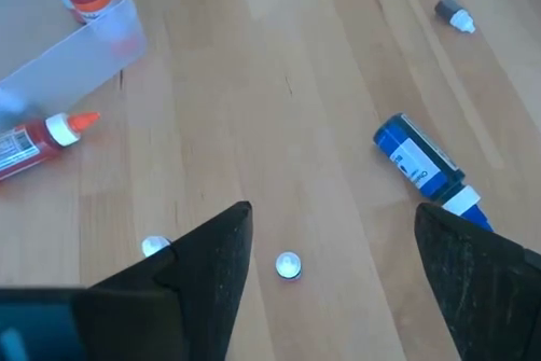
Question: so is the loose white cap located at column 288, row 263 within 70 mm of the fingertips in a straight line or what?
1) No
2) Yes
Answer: 1

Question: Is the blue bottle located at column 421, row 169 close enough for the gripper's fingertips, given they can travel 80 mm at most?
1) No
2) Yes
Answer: 1

